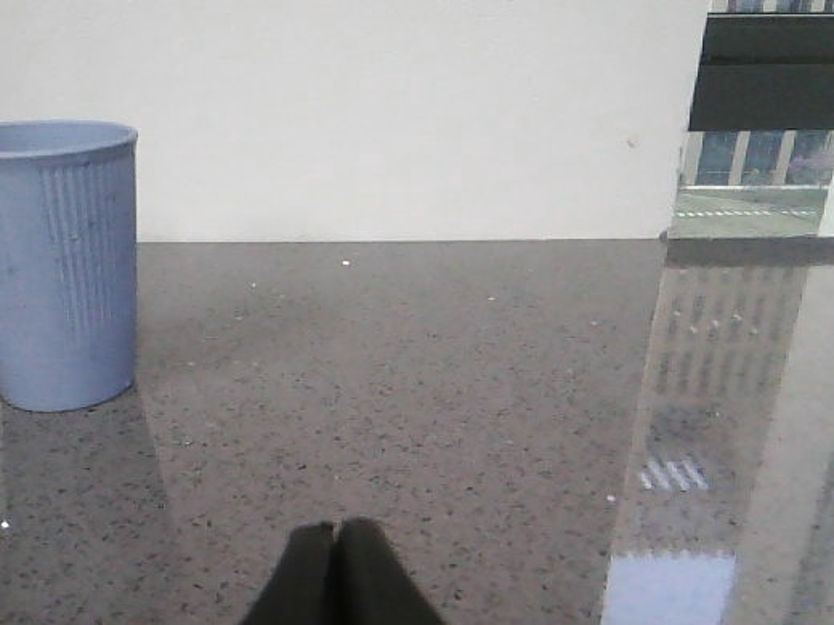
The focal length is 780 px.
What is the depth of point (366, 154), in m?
0.556
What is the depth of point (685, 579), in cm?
23.4
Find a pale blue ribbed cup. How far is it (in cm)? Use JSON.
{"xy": [37, 265], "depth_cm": 29.4}
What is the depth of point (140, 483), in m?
0.281
